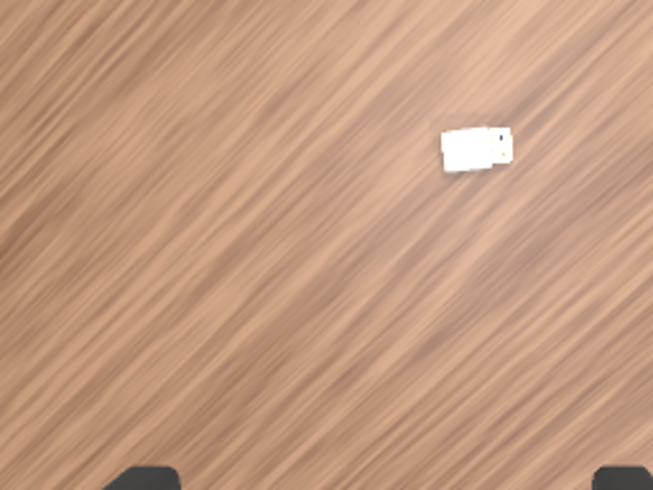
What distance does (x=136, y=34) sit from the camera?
0.356m

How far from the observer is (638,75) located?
0.315m

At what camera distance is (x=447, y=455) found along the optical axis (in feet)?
1.126

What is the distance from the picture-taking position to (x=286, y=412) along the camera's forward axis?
0.357m

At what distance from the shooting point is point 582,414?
32.9 cm

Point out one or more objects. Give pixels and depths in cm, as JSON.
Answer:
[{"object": "plug", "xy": [475, 149], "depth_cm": 32.2}]

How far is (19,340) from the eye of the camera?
0.379 metres

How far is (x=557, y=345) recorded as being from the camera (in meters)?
0.330
